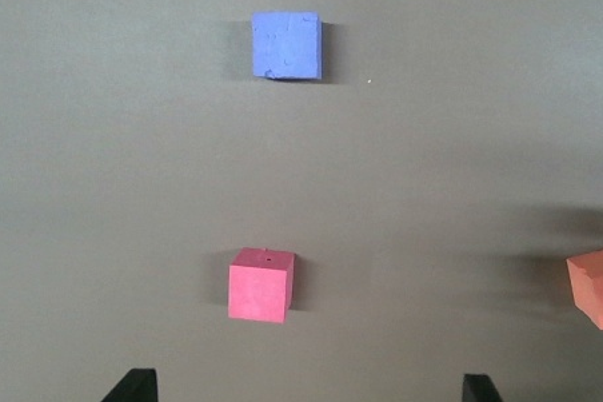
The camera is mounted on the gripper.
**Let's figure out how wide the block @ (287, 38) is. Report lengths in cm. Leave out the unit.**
6.3

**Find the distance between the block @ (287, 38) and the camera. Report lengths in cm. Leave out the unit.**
48.3

